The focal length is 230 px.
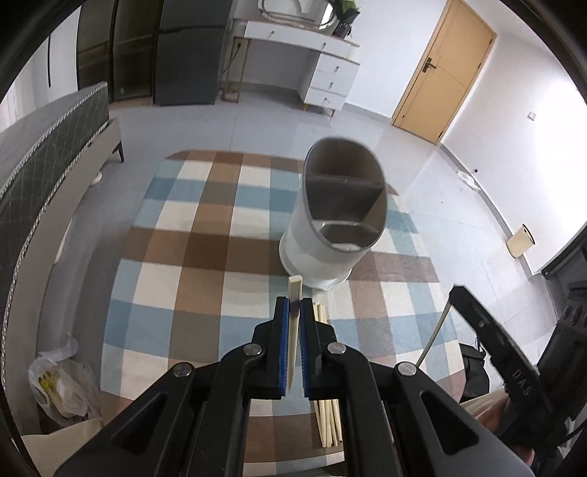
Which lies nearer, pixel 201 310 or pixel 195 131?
pixel 201 310

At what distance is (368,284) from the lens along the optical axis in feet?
1.182

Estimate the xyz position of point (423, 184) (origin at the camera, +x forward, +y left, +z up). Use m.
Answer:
(1.456, -0.991, 0.502)

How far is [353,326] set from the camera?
31.1 cm

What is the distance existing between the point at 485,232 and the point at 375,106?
173.3cm

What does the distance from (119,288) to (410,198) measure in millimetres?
1460

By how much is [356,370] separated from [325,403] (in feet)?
0.770

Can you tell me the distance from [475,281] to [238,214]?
1.361 metres

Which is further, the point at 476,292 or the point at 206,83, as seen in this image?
the point at 206,83

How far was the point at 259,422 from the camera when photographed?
0.682 ft

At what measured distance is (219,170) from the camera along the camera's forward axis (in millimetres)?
431

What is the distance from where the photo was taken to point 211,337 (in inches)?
10.03

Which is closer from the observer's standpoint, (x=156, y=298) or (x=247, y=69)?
(x=156, y=298)

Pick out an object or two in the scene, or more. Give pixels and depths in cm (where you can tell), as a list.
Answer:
- pale wooden chopstick (294, 290): 12.8 cm
- plastic bag (59, 385)
- grey quilted bench (40, 176)
- grey divided utensil holder (330, 235): 25.5 cm
- door (440, 73)
- white desk (323, 73): 132.4 cm

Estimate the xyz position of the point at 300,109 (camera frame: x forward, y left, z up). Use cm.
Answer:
(164.5, -6.8, 118.6)

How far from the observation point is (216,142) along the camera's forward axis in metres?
1.083

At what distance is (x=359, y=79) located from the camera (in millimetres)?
1735

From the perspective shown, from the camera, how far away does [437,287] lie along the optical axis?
15.77 inches
